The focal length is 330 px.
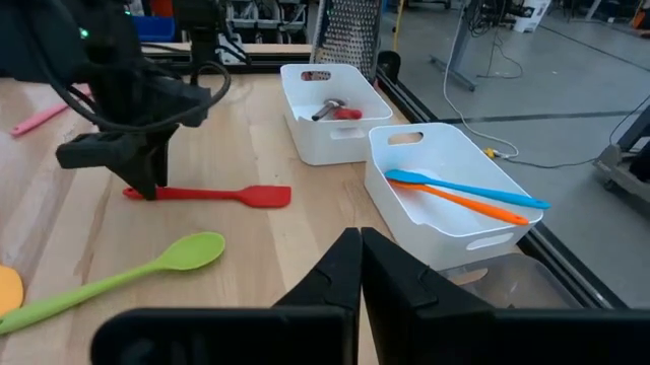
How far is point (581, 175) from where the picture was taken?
204.1 cm

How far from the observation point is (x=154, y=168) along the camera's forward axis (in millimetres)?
401

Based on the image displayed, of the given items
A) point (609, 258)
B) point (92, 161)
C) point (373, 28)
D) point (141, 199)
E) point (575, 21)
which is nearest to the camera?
point (92, 161)

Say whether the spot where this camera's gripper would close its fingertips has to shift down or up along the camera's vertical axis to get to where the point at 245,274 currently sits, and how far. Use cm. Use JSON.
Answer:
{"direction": "down", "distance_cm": 7.8}

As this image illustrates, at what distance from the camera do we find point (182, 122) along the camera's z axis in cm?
34.7

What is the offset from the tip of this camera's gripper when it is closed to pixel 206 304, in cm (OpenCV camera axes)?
(-12.8, 9.9, 21.3)

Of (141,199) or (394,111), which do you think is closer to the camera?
(141,199)

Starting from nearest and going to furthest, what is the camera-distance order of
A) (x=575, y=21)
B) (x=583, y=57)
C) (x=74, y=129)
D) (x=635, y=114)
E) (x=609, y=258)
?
(x=74, y=129), (x=609, y=258), (x=635, y=114), (x=583, y=57), (x=575, y=21)

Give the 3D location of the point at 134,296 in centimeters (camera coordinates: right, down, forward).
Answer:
(-18.7, 10.9, 31.9)

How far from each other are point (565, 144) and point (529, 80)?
114.5 cm

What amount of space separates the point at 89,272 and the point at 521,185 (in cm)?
210.0

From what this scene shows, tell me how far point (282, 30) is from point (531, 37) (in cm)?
387.7

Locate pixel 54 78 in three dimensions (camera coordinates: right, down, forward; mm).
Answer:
(-202, -79, 242)

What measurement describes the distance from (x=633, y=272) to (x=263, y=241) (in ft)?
6.149

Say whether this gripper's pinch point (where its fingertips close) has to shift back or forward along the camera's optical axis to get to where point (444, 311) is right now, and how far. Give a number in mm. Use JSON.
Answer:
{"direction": "back", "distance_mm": 54}

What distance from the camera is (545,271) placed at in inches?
11.54

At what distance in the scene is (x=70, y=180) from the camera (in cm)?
42.2

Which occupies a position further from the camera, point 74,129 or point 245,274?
point 74,129

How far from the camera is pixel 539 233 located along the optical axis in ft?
1.300

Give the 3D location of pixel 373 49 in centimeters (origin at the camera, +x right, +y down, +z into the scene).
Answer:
(9.3, -26.9, 65.1)

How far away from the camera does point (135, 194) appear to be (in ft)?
1.355

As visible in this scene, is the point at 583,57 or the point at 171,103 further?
the point at 583,57

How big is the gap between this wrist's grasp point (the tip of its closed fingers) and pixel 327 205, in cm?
33.4

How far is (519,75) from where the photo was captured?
10.684 ft

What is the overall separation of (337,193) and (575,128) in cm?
284.8

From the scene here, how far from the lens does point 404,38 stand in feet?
12.734

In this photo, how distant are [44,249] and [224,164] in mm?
226
